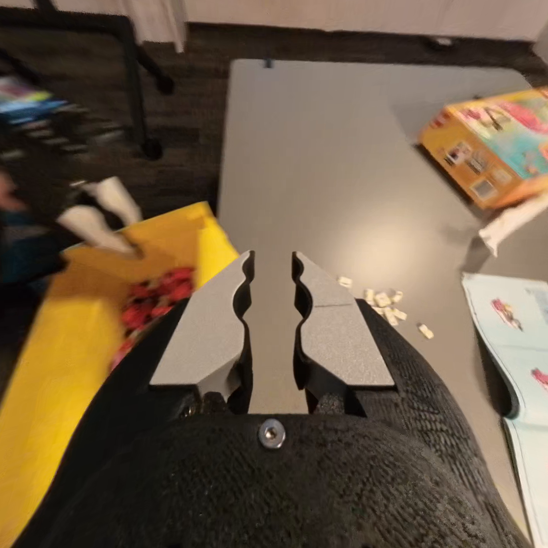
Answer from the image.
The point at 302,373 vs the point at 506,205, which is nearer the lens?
The point at 302,373
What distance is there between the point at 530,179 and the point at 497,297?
0.185 meters
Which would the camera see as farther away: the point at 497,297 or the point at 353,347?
The point at 497,297
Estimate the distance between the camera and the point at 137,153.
1.382 meters
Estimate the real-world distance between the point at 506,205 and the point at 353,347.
0.525 meters
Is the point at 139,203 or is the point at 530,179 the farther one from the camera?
The point at 139,203
